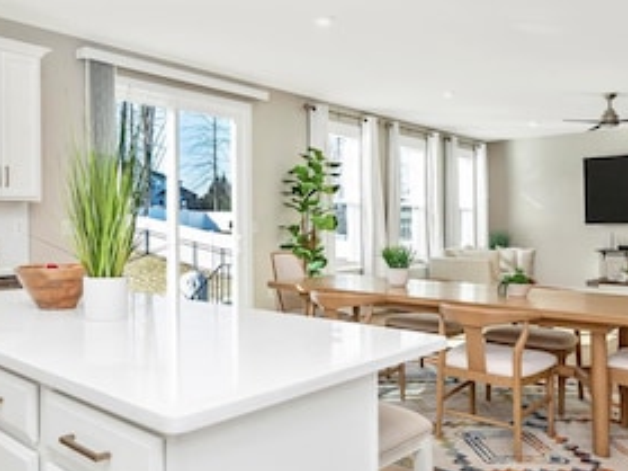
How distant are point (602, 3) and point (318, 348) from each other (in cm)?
362

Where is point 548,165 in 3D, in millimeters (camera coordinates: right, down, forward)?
(3537, -1113, 10425)

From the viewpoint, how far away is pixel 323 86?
6437 mm

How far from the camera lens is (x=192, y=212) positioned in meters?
5.68

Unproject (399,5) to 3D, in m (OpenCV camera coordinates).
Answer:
(0.51, -1.47, 4.08)

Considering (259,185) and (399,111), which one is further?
(399,111)

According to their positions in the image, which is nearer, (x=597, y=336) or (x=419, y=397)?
(x=597, y=336)

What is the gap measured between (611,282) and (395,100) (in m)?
3.92

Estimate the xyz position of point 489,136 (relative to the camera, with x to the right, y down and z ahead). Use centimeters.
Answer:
(266, -158, 1037)

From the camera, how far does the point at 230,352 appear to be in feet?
4.76

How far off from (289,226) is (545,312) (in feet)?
11.8

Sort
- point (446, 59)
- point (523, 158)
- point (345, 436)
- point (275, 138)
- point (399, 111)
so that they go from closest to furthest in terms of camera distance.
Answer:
point (345, 436), point (446, 59), point (275, 138), point (399, 111), point (523, 158)

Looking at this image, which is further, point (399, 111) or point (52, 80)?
point (399, 111)

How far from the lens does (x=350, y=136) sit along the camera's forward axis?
776 cm

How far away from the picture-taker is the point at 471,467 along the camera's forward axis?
3.14 m

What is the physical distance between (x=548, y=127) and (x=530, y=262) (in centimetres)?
201

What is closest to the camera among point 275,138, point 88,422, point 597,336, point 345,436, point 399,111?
point 88,422

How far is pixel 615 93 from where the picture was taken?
697cm

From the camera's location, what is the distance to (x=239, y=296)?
6.13 meters

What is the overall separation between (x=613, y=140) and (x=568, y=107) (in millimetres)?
2413

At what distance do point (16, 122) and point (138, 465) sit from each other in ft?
11.0

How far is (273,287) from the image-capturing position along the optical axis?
19.0ft

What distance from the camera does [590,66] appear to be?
19.1 ft
